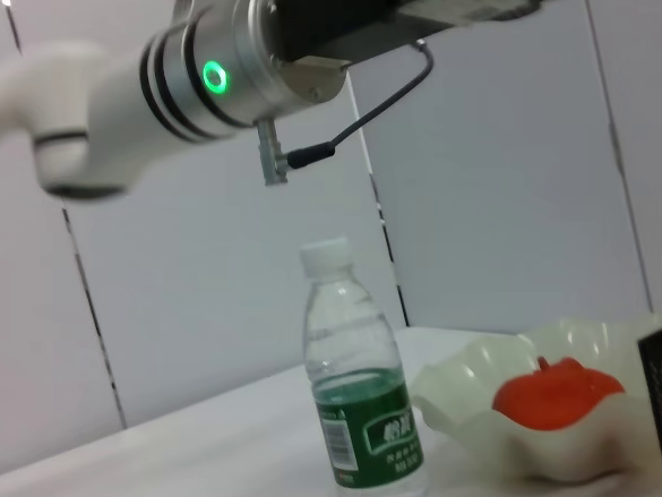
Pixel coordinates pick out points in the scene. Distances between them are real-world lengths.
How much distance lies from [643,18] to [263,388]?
56.9 cm

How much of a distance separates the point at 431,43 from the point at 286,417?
0.462 m

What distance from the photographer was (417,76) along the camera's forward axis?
2.794 ft

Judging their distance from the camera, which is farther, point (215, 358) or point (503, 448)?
point (215, 358)

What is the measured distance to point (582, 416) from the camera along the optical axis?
396mm

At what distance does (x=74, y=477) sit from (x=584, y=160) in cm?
58.4

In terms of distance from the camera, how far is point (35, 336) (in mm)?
801

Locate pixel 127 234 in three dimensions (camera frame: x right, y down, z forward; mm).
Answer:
(-248, -17, 848)

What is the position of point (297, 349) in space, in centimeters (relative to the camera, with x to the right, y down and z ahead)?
(-4.6, 13.7, 93.0)

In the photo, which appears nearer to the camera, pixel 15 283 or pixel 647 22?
pixel 647 22

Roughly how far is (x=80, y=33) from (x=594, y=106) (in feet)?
1.941

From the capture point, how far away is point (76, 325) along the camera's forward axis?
0.822 m

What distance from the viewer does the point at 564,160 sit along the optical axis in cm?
68.8

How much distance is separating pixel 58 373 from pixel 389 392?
0.530m

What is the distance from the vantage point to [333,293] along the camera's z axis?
42.5 centimetres

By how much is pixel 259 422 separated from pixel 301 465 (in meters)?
0.156

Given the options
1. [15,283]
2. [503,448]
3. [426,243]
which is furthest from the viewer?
[426,243]

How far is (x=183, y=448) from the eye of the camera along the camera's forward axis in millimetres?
682

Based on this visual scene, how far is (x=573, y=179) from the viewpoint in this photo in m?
0.683

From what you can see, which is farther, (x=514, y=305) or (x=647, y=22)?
(x=514, y=305)

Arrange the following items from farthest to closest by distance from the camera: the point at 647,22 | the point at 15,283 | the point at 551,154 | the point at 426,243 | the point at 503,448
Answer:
the point at 426,243
the point at 15,283
the point at 551,154
the point at 647,22
the point at 503,448

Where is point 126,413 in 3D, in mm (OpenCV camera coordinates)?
(-247, 200, 841)

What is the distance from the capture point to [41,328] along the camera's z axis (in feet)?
2.641
